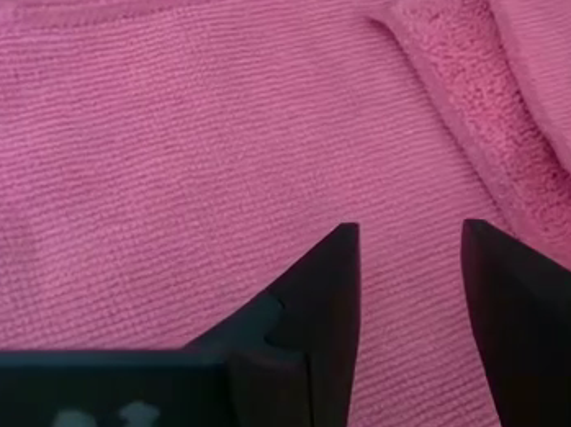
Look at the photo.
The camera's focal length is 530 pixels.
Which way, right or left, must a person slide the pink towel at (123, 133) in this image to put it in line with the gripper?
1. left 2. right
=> 2. right
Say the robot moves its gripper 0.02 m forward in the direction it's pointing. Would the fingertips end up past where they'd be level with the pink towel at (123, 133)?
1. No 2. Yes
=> 1. No
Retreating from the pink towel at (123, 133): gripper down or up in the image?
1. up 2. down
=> 2. down
